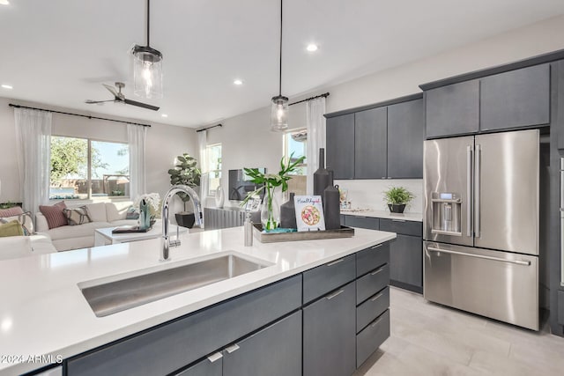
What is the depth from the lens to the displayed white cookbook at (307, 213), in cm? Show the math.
Opposite edges: (309, 195), (309, 231)
Physical size across the line of sight ≈ 24.7 cm
Size in the image = 231 - 195 = 36 px
Focal length ≈ 270 px
Depth = focal length × physical size / size in the image = 270 × 24.7 / 36 = 185.2 cm
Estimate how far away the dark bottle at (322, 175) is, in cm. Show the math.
Opposite edges: (322, 147), (322, 197)
Physical size across the line of sight ≈ 35.8 cm
Size in the image = 197 - 147 = 50 px
Depth = focal length × physical size / size in the image = 270 × 35.8 / 50 = 193.3 cm
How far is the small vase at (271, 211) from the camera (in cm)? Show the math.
Opposite edges: (268, 187), (269, 230)
Physical size across the line of sight ≈ 29.2 cm
Size in the image = √((269 - 268)² + (230 - 187)²) = 43 px
Depth = focal length × physical size / size in the image = 270 × 29.2 / 43 = 183.3 cm
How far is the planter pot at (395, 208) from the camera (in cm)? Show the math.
Opposite edges: (387, 205), (406, 205)
Physical size across the line of sight ≈ 23.4 cm
Size in the image = 406 - 387 = 19 px
Depth = focal length × physical size / size in the image = 270 × 23.4 / 19 = 332.5 cm
